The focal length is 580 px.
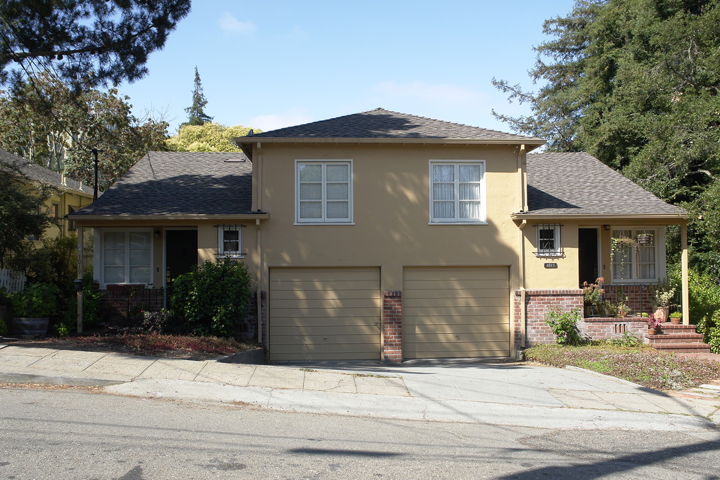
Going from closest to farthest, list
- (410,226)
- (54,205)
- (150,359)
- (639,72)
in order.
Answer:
(150,359)
(410,226)
(639,72)
(54,205)

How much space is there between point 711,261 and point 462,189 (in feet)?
29.0

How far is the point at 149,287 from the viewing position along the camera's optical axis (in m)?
13.8

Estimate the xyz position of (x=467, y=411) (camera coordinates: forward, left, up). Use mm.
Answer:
(8172, -1520, -2429)

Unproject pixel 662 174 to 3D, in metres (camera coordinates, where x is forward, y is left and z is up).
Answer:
(19.23, -10.11, 2.20)

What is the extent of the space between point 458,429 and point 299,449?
221 centimetres

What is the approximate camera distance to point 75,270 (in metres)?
15.1

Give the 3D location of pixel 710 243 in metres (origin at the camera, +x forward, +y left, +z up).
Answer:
(16.86, -10.27, -0.11)

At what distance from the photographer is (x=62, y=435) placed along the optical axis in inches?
237

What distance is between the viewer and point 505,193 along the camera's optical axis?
13.8 meters

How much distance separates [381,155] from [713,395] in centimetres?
814

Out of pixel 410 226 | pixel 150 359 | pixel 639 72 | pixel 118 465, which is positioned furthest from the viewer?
pixel 639 72

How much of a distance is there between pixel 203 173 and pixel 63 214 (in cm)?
1292

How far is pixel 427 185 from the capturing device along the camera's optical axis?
13672mm

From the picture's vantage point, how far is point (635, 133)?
2158 cm

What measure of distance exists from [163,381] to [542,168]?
12694 millimetres

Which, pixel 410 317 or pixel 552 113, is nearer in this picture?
pixel 410 317

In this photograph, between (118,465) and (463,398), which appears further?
(463,398)

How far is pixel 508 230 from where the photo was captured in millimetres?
13773

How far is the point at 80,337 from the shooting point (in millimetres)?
11617

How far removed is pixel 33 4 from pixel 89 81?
1.91 meters

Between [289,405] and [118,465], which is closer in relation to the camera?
[118,465]

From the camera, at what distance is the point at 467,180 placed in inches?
545
